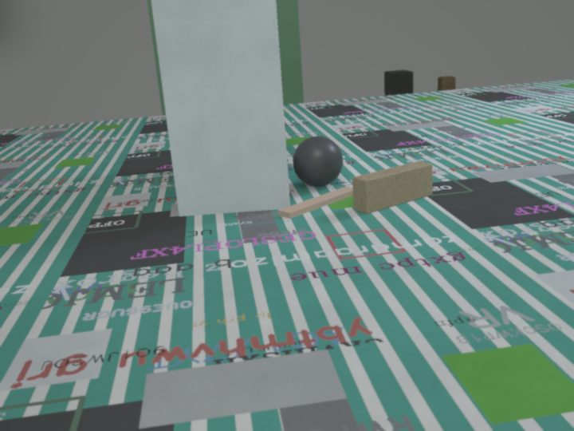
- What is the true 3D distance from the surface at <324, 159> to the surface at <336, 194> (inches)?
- 1.2 inches
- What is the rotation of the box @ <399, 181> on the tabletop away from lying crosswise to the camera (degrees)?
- 34 degrees
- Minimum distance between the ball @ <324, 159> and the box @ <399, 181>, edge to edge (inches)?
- 1.9 inches
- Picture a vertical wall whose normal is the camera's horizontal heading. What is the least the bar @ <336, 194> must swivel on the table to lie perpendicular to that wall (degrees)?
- 47 degrees
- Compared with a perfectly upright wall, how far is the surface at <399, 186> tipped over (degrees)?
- 0 degrees
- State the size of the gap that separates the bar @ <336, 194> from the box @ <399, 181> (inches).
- 0.9 inches
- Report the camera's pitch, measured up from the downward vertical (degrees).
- 72 degrees
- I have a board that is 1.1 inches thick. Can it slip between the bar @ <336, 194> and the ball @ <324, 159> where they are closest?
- No
